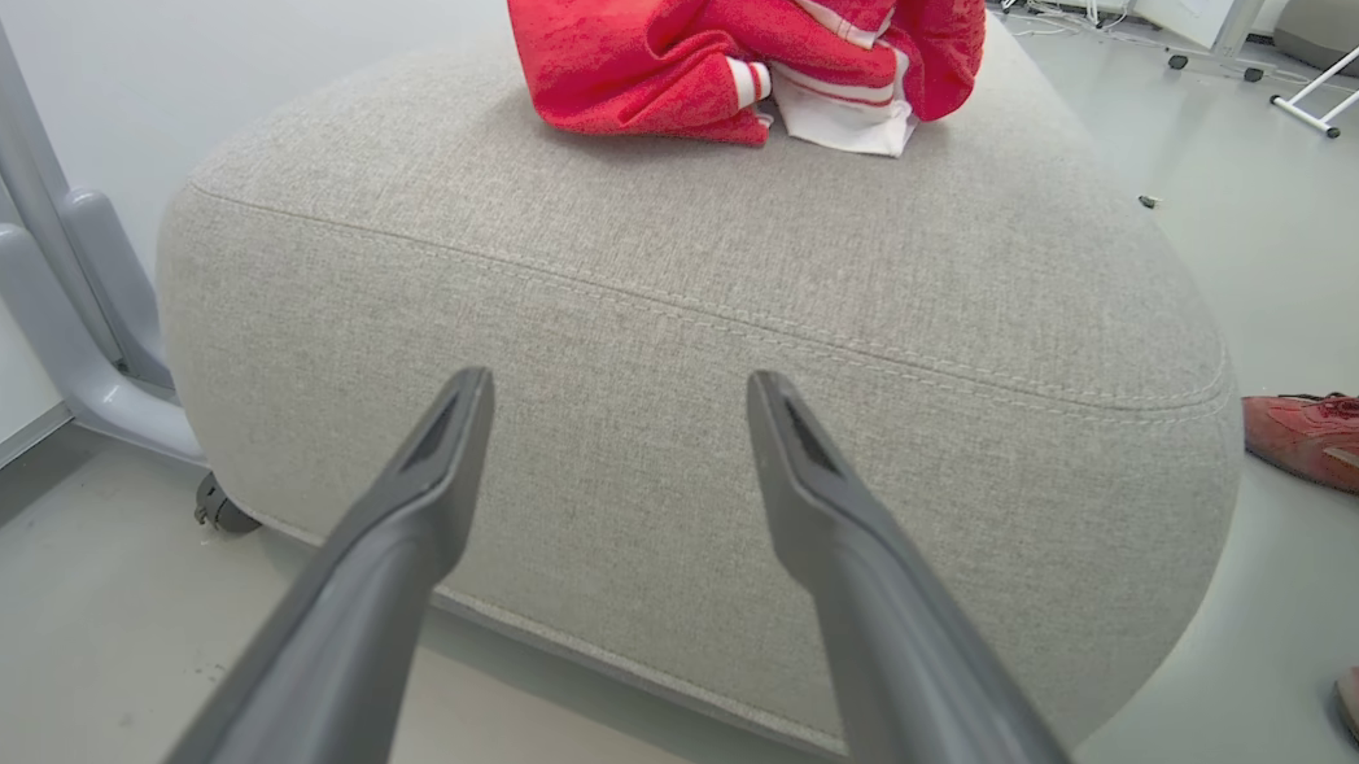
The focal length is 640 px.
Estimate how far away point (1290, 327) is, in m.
0.910
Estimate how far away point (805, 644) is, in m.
0.279
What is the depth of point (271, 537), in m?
0.526
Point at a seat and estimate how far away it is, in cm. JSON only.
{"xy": [677, 271], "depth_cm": 25.8}
